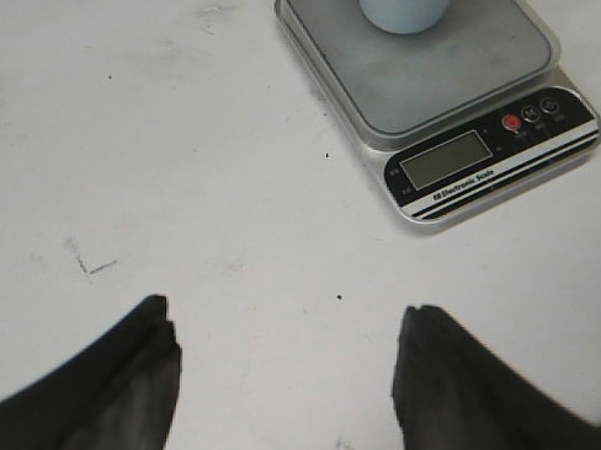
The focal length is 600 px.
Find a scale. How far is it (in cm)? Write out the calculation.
Pixel: (462, 114)
Endpoints: (345, 124), (531, 11)
Size in the image = sqrt((531 - 345)**2 + (124 - 11)**2) = 218 px
True size ~ 14.6 cm
Distance = focal length * true size / size in the image = 600 * 14.6 / 218 = 40.2 cm
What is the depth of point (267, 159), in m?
0.396
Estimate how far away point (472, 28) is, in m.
0.394
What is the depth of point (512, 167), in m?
0.370
